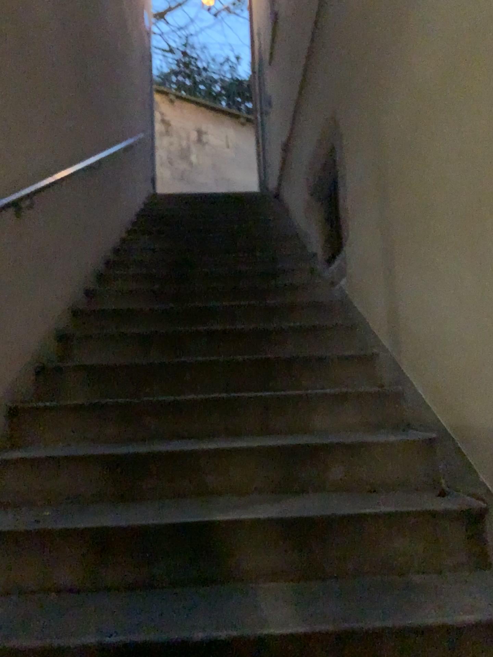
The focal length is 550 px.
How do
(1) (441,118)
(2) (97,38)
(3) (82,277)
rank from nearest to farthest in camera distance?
1. (1) (441,118)
2. (3) (82,277)
3. (2) (97,38)

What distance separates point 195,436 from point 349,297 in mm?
1395

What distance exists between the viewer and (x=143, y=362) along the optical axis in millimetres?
2695

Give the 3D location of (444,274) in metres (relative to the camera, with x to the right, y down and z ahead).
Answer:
(0.66, -0.16, 1.84)

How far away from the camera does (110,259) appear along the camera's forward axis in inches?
171

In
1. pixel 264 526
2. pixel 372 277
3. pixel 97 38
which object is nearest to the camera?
pixel 264 526

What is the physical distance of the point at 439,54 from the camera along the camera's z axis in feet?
5.82

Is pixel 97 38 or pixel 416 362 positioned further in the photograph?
pixel 97 38

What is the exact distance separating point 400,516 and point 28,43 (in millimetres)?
2634

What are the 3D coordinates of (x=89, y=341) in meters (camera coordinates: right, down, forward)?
(-0.82, 0.11, 2.91)

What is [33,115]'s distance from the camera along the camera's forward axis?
2.74 metres

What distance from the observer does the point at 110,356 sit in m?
2.74

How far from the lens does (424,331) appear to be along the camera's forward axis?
2.00 m

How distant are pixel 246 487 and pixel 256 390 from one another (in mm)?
657

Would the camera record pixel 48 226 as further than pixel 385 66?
Yes

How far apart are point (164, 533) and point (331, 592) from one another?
1.62 ft

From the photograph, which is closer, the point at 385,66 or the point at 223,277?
the point at 385,66

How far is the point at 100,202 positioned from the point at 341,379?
244 cm

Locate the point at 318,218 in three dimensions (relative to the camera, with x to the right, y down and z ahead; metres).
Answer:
(0.57, -0.81, 4.29)

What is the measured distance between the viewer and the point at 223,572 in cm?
154

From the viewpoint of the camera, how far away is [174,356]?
2.76 meters

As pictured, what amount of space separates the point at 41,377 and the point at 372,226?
1.72 meters

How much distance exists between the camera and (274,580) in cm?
153
